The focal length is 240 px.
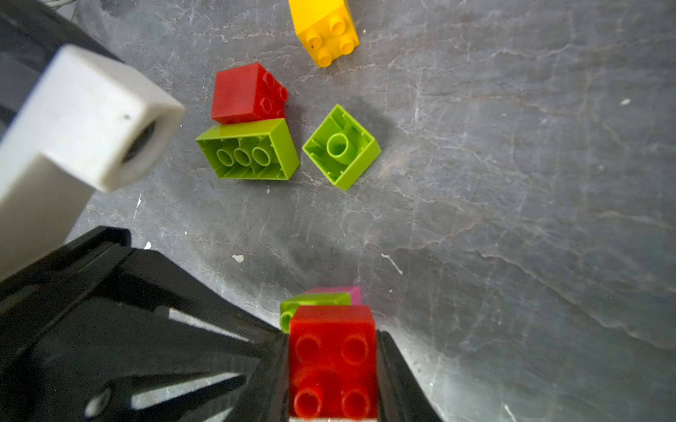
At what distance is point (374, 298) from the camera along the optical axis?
13.9cm

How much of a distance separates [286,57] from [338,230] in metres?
0.133

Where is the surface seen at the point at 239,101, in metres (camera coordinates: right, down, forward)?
(-0.060, -0.067, 0.156)

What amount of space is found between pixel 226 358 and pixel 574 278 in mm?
152

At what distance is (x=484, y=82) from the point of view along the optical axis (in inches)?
4.98

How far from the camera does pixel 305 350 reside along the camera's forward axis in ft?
0.273

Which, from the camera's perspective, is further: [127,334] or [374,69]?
[374,69]

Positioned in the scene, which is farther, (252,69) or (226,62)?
(226,62)

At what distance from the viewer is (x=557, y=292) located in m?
0.107

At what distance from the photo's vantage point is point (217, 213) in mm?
197

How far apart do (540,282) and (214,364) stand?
146mm

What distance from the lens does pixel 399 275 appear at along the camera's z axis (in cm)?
13.5

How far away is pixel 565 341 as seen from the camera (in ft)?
0.341

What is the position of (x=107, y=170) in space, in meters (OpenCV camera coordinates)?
(-0.061, -0.010, 0.064)

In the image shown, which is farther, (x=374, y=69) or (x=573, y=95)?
(x=374, y=69)

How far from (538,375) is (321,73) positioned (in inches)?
7.88

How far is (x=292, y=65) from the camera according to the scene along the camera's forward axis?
0.181m
